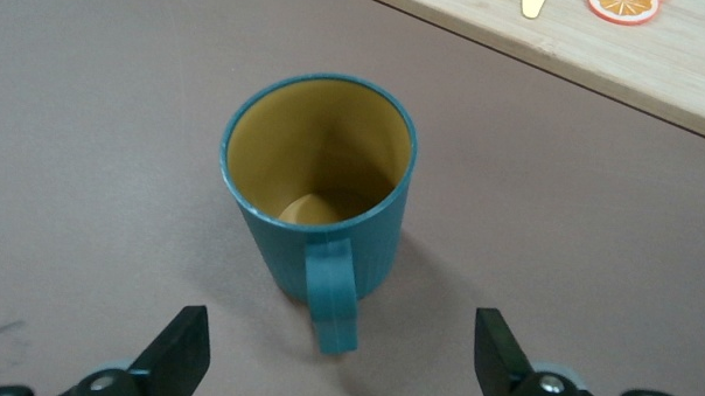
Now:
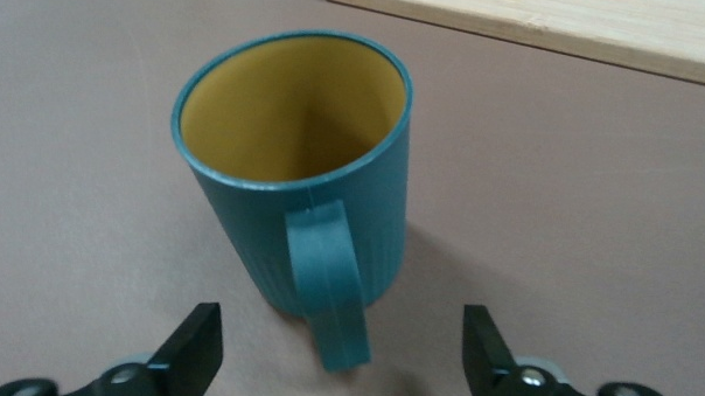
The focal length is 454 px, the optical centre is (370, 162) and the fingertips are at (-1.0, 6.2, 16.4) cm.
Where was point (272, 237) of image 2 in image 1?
[291, 254]
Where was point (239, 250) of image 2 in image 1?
[262, 252]
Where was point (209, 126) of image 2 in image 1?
[245, 150]
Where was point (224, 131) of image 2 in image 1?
[256, 151]
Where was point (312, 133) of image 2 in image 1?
[328, 150]
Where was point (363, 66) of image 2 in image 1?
[377, 110]
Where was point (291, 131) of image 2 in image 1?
[310, 147]
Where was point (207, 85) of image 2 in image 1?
[246, 119]
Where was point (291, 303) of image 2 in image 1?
[298, 292]
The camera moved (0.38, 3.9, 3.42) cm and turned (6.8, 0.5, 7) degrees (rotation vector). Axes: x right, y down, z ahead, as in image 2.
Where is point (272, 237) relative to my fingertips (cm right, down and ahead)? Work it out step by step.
Same point in image 1: (291, 254)
Lens distortion: small
Corrected for the turn = (291, 254) rotated by (-6.8, -0.5, -7) degrees = (300, 321)
Shift in y = 321 - 237 = 84 px
Pixels from centre = 321 - 162 = 159 px
Depth = (focal length × move down - pixels from centre × move ahead) / shift = (454 × 3.9 - 159 × 3.42) / 84 = (1770.6 - 543.78) / 84 = 1226.82 / 84 = 14.6 cm
Right of the camera = (x - centre x) × depth / focal length = (272 - 370) × 14.6 / 454 = -3.2 cm
Down from the camera = (y - centre y) × depth / focal length = (237 - 162) × 14.6 / 454 = 2.4 cm
Offset = (right, down, depth) - fingertips = (-3.2, 2.4, 14.6) - (-1.0, 6.2, 16.4) = (-2.2, -3.8, -1.8) cm
Would the fingertips close on that exact spot? no
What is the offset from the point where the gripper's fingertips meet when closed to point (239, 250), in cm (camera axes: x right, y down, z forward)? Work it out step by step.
Same point in image 1: (262, 252)
Lens distortion: small
Corrected for the turn = (262, 252) rotated by (-6.8, -0.5, -7) degrees = (270, 323)
Shift in y = 323 - 250 = 73 px
Pixels from centre = 323 - 162 = 161 px
Depth = (focal length × move down - pixels from centre × move ahead) / shift = (454 × 3.9 - 161 × 3.42) / 73 = (1770.6 - 550.62) / 73 = 1219.98 / 73 = 16.7 cm
Right of the camera = (x - centre x) × depth / focal length = (239 - 370) × 16.7 / 454 = -4.8 cm
Down from the camera = (y - centre y) × depth / focal length = (250 - 162) × 16.7 / 454 = 3.2 cm
Offset = (right, down, depth) - fingertips = (-4.8, 3.2, 16.7) - (-1.0, 6.2, 16.4) = (-3.8, -3.0, 0.3) cm
Would the fingertips close on that exact spot? no
